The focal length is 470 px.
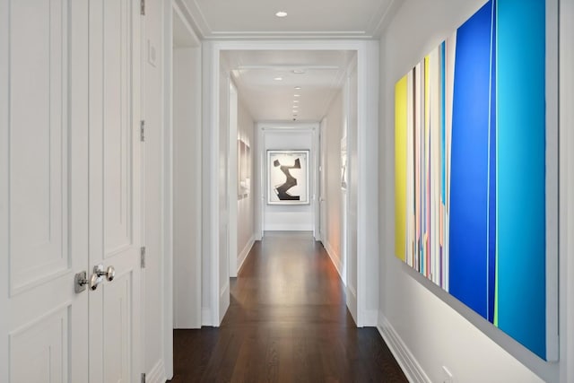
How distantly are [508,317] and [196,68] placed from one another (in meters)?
3.20

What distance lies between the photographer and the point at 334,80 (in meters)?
5.71

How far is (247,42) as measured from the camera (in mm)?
4078

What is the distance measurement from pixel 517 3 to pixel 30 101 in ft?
5.14

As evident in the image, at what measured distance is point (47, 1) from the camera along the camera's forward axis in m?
1.47

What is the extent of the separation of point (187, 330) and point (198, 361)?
0.72m

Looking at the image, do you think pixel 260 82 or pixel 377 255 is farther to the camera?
pixel 260 82

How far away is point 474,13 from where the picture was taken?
1934 mm

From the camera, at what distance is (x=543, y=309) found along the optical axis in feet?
4.56

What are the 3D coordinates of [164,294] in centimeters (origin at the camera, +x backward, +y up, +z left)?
(-293, -65, 77)

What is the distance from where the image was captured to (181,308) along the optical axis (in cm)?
399

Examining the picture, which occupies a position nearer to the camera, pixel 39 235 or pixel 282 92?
pixel 39 235

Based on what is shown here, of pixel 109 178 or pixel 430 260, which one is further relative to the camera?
pixel 430 260

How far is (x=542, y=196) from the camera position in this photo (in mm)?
1403

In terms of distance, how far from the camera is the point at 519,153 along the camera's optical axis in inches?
59.9

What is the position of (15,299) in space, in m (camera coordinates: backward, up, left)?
(-1.31, -0.30, 0.76)

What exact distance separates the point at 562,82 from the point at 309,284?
15.5ft

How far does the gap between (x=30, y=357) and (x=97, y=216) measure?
0.61 meters

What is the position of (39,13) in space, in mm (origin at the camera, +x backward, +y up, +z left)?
(-1418, 543, 755)

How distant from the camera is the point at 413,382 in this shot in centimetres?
287

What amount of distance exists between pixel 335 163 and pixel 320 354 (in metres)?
3.92

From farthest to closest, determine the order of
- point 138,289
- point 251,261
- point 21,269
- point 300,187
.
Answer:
point 300,187 > point 251,261 > point 138,289 > point 21,269

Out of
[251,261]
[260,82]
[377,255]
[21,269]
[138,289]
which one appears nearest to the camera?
[21,269]
